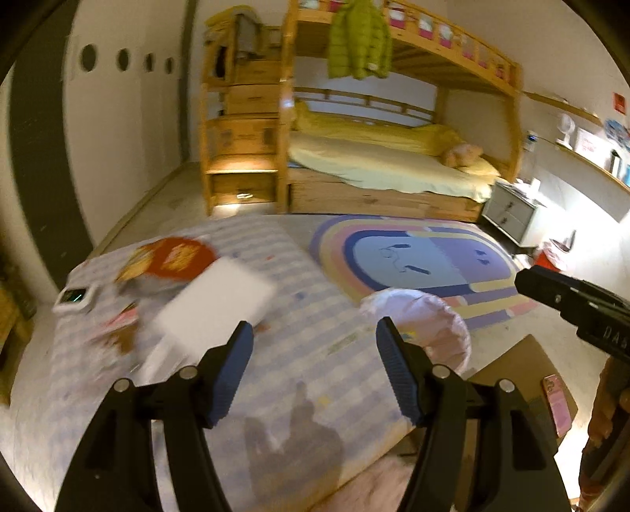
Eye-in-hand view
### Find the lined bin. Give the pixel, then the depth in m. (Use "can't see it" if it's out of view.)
425,319, 0.572 metres

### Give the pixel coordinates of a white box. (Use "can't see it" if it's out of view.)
214,305

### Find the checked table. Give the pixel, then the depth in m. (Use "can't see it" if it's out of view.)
315,347, 0.260 metres

